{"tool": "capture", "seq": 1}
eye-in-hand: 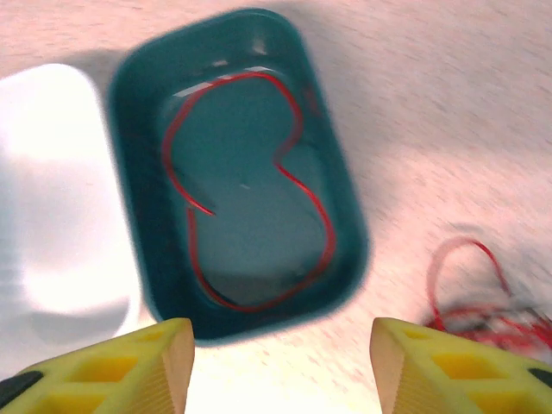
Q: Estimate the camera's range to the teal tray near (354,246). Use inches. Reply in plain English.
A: 9.6 inches, roughly.
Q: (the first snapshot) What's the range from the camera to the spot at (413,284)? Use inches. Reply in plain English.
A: The spot at (413,284) sits about 10.9 inches away.
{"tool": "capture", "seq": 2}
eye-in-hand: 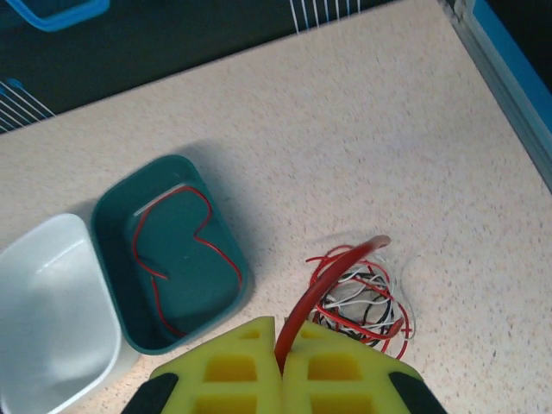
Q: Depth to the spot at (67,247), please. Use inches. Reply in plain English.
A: It's 20.3 inches away.
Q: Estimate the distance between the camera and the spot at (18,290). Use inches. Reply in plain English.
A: I'd say 19.2 inches.
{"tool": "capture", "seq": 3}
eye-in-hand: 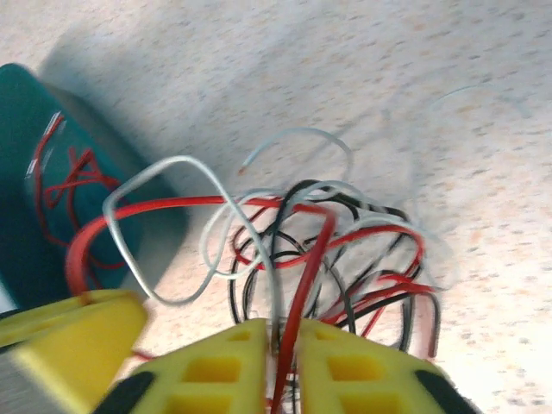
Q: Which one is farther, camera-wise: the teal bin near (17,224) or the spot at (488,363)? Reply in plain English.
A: The teal bin near (17,224), by depth.
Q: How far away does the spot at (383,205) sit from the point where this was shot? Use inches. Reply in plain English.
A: Around 8.6 inches.
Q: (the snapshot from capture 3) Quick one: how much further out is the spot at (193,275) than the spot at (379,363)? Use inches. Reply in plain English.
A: By about 8.5 inches.
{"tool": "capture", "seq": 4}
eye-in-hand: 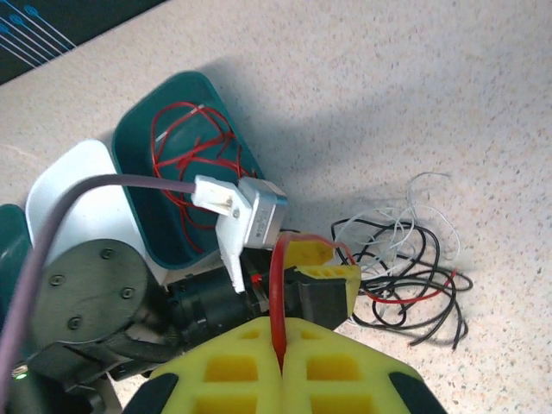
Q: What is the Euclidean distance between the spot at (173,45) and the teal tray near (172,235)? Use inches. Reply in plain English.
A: The distance is about 12.8 inches.
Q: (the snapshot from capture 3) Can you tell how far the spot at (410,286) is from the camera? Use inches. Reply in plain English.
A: The camera is 8.0 inches from the spot at (410,286).
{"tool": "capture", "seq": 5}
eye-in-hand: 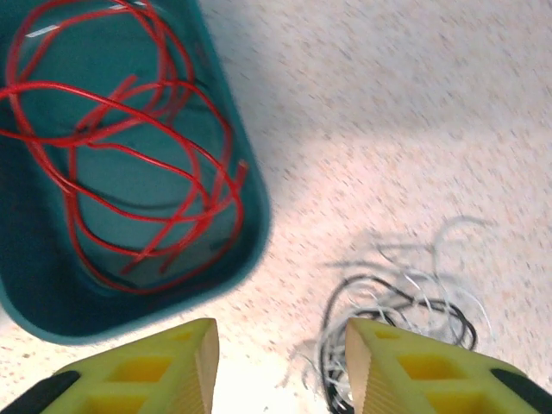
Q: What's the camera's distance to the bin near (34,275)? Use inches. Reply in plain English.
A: I'd say 8.3 inches.
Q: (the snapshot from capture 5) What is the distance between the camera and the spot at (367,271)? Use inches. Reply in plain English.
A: Depth: 10.6 inches.
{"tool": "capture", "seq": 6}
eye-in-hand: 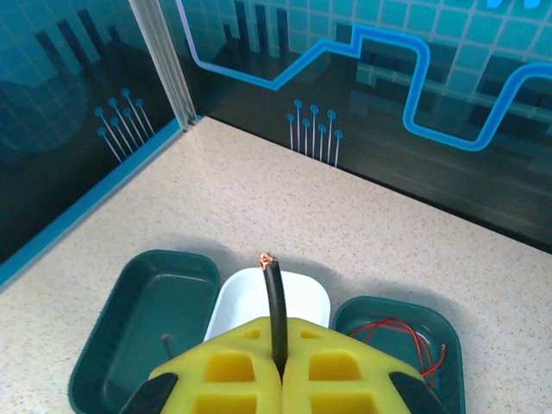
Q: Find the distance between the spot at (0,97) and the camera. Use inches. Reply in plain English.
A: About 21.4 inches.
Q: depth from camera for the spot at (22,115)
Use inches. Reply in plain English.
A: 22.8 inches or so.
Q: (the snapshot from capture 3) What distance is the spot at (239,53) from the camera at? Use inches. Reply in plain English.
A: Around 10.6 inches.
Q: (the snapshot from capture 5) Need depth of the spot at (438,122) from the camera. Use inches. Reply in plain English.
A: Close to 11.0 inches.
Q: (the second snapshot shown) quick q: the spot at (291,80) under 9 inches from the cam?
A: no
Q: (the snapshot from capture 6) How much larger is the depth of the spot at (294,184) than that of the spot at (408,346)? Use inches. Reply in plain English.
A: Close to 8.3 inches.
